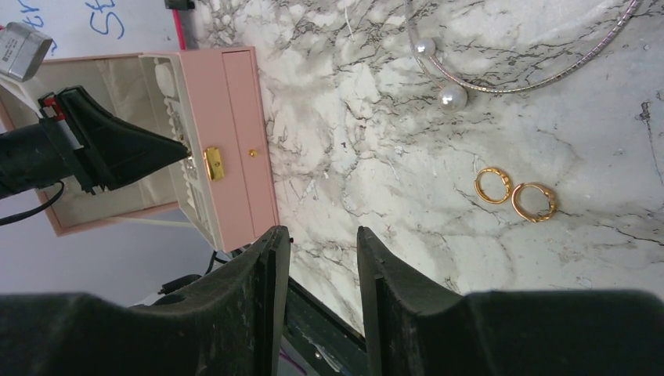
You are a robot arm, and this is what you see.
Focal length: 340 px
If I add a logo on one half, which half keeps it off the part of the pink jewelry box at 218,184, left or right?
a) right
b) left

a

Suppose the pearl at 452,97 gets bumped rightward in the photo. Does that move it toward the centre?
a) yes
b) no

b

